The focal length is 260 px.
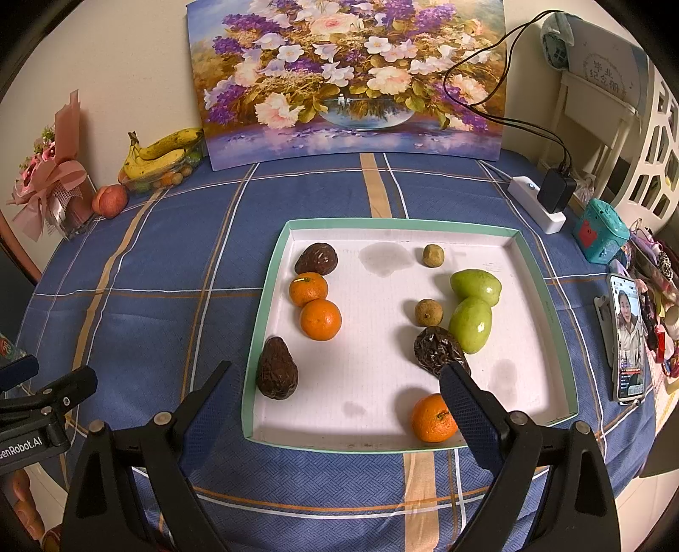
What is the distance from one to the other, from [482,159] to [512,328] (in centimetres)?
37.8

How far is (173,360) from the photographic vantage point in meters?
0.223

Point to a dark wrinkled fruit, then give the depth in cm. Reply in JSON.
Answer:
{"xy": [316, 259], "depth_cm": 25.1}

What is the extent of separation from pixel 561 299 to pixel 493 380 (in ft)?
0.528

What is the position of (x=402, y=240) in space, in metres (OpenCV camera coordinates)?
(0.074, -0.059, 0.293)

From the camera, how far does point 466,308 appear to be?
0.659 feet

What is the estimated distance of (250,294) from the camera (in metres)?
0.264

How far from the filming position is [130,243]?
1.097 feet

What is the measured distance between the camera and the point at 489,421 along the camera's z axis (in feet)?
0.211

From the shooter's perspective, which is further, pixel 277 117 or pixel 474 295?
pixel 277 117

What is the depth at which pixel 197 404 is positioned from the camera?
7.2cm

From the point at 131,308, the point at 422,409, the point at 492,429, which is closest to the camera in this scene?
the point at 492,429

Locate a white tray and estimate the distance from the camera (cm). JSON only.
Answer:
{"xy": [548, 408], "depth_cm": 17.1}

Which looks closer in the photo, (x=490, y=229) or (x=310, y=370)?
(x=310, y=370)

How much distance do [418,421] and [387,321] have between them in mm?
100

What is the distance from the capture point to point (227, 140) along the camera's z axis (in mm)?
395

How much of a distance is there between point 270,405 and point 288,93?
459mm

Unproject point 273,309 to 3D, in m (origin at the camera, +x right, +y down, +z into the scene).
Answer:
(-0.061, 0.017, 0.240)

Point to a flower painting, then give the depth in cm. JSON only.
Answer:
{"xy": [348, 81], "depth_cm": 33.2}

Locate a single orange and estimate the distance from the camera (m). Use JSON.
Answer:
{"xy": [433, 418], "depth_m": 0.158}

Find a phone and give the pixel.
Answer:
[628, 340]

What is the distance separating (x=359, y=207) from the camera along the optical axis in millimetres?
327
